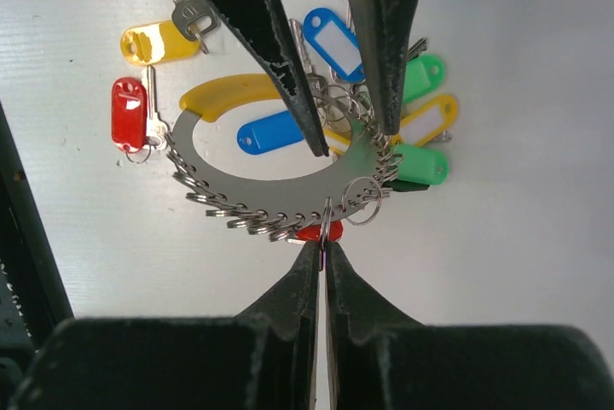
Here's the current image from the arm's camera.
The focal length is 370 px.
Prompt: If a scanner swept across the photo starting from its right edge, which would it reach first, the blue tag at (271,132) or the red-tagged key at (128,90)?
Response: The blue tag

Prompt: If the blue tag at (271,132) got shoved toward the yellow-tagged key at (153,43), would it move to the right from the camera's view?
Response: No

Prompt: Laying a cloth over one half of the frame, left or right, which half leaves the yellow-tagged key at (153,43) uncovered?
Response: Right

